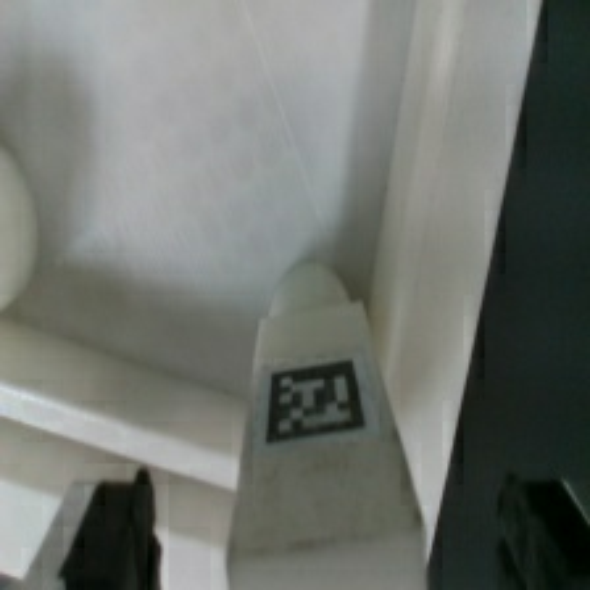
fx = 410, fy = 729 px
[request] In the actual world, the spot at pixel 538,496 is how far from the spot at pixel 154,364? Roughly is fine.
[reply] 123 millimeters.
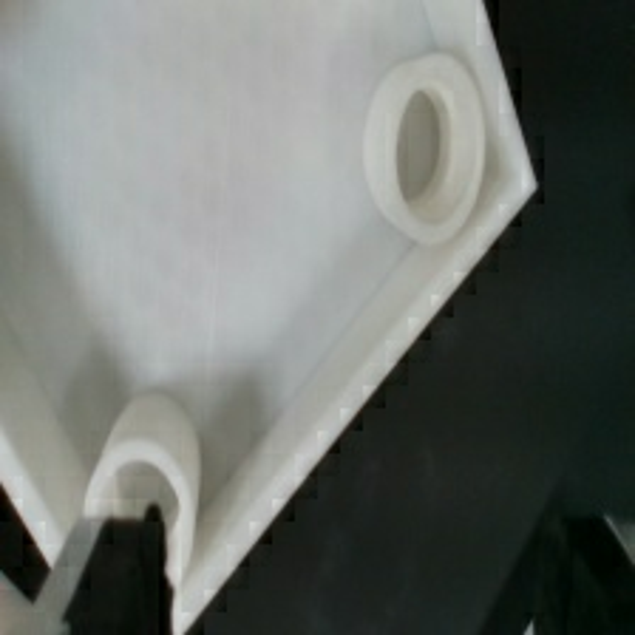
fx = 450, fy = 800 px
[request] In the actual world, the spot at pixel 248,446 is how far from the spot at pixel 259,503? Roughly is fine.
[reply] 29 millimeters.
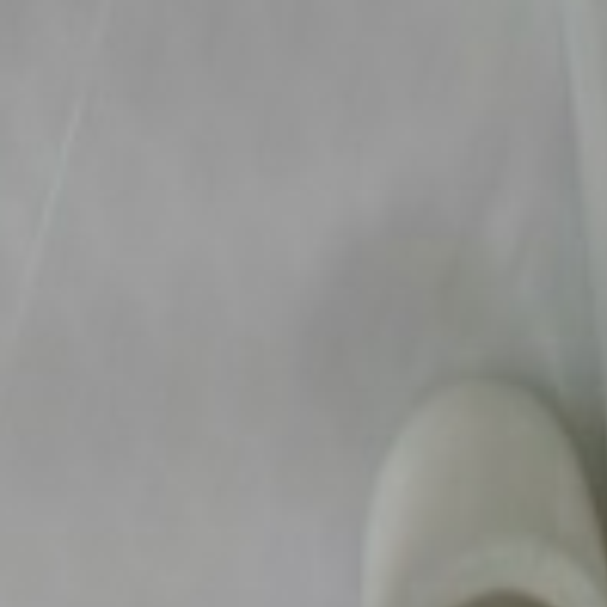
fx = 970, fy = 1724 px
[request] In the actual world, the spot at pixel 229,266 is how far from the spot at pixel 493,187? Roughly is fine.
[reply] 36 millimeters.
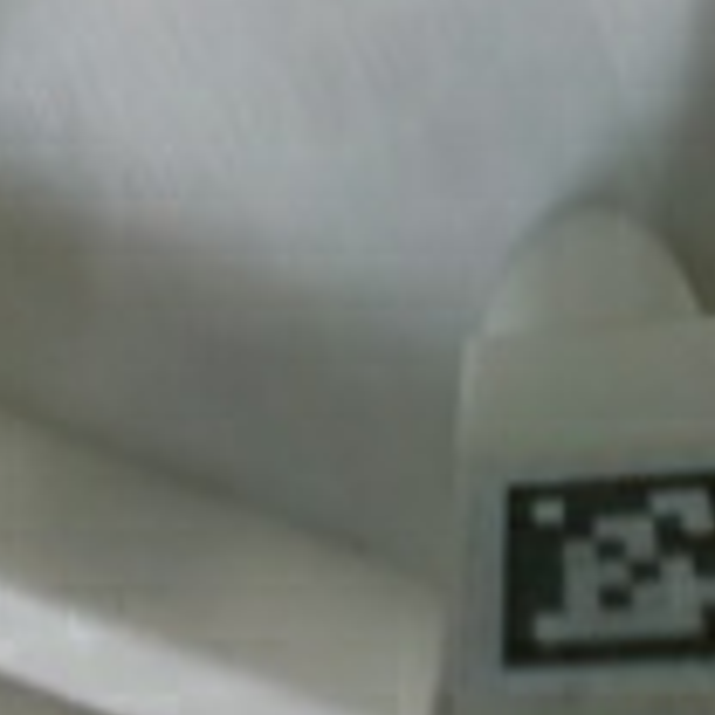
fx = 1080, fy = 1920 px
[request] In the actual world, the spot at pixel 470,44 is how far from the spot at pixel 326,532? Roughly is fine.
[reply] 42 millimeters.
